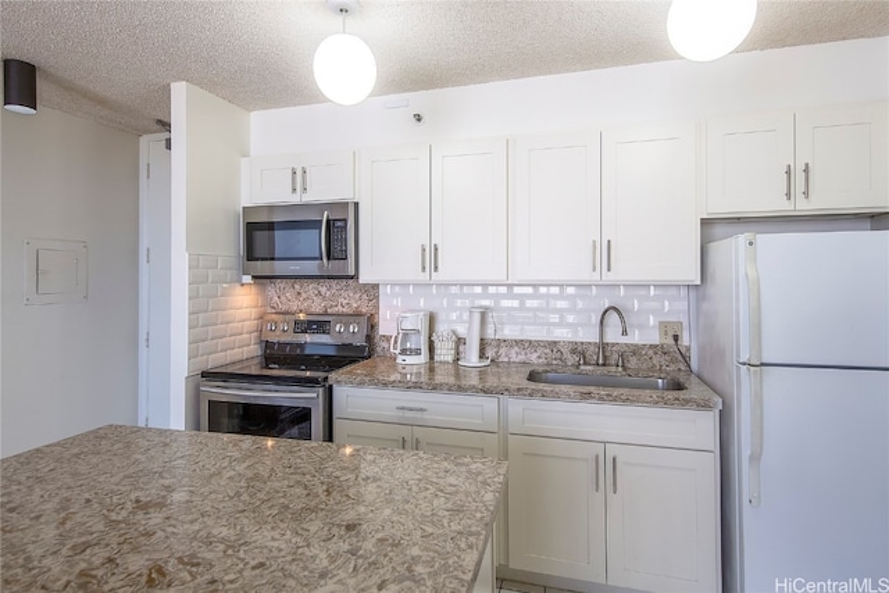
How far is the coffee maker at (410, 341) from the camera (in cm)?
253.5
